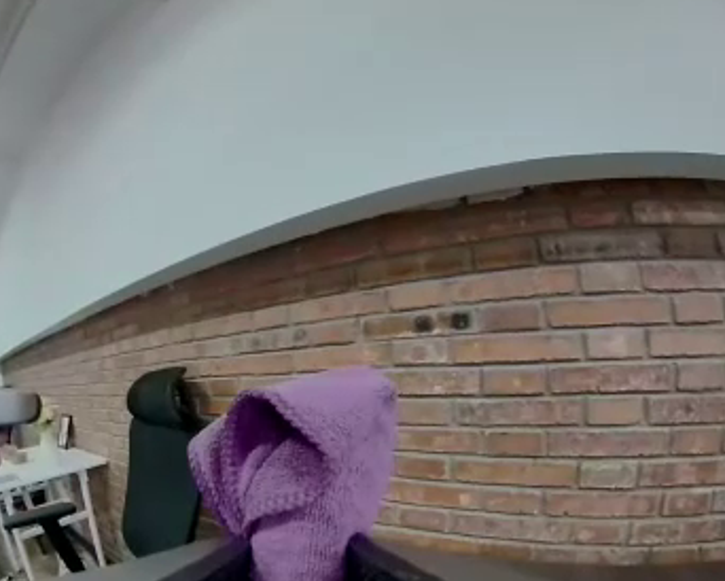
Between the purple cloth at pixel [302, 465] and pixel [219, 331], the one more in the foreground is the purple cloth at pixel [302, 465].
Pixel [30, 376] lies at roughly 62 inches from the camera.
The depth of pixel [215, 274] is 34 inches.
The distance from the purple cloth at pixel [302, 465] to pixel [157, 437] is 38 inches.
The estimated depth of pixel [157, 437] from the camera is 29 inches.
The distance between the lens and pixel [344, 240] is 29 inches.
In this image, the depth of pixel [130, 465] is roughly 30 inches.
